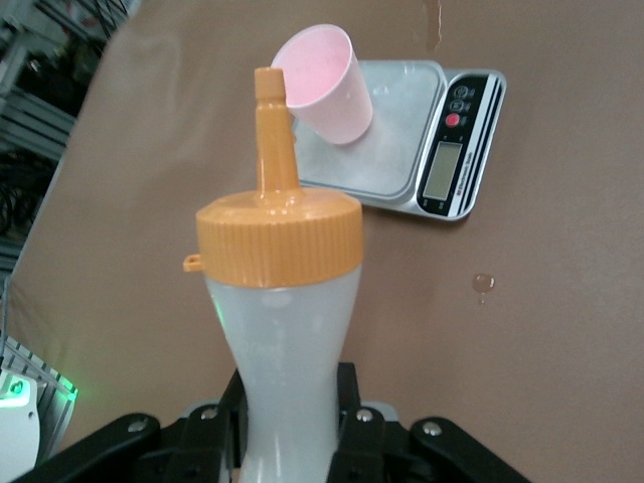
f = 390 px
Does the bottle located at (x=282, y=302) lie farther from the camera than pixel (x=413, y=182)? No
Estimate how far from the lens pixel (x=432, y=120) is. About 35.9cm
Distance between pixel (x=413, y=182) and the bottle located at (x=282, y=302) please About 27.4cm
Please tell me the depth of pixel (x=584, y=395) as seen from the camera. About 28.3cm
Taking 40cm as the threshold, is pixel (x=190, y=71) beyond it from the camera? Yes
